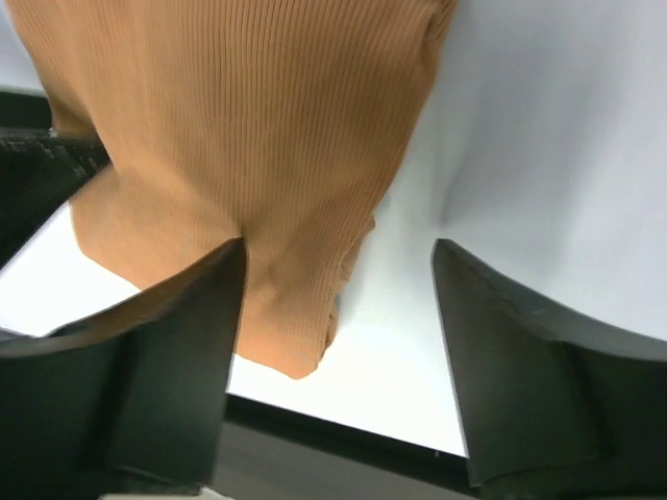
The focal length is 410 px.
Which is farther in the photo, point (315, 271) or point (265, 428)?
point (265, 428)

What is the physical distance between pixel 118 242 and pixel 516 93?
0.642 ft

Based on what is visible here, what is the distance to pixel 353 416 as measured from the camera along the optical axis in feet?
0.748

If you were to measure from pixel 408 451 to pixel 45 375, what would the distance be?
0.706ft

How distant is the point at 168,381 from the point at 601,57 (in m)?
0.154

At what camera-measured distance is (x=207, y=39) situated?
14.2cm

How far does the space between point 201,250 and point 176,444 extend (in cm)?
10.7

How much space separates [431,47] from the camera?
0.129 metres

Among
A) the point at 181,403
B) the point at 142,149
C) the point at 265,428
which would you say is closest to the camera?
the point at 181,403

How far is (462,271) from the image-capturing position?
11.4 centimetres

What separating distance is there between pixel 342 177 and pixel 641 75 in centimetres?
10.1

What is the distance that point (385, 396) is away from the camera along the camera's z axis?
8.40 inches

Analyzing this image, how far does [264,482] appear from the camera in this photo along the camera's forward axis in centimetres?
28.9

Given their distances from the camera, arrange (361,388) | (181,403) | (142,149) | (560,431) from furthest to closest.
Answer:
1. (361,388)
2. (142,149)
3. (181,403)
4. (560,431)

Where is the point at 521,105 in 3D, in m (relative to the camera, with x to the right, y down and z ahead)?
(0.065, -0.051, 0.140)

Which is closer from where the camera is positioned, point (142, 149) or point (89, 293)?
point (142, 149)

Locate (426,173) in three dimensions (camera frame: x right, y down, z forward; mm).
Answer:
(37, -31, 161)

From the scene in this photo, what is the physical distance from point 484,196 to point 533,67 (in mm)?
47

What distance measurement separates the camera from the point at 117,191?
0.199 metres

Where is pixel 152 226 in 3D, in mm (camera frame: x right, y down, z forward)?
(-88, -12, 195)

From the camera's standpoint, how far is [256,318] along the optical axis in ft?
0.661

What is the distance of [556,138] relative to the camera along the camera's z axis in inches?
5.47

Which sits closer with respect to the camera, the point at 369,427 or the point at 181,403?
the point at 181,403
